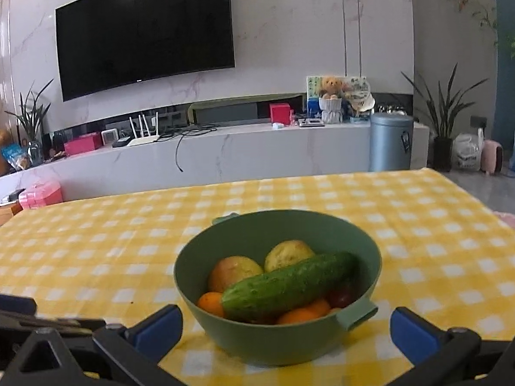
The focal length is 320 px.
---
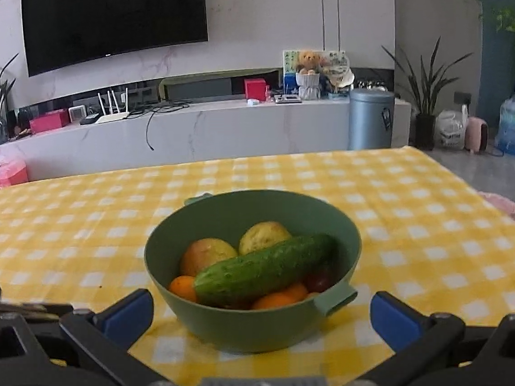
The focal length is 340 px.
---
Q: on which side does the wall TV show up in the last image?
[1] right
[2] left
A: [2]
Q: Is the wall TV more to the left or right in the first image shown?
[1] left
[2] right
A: [1]
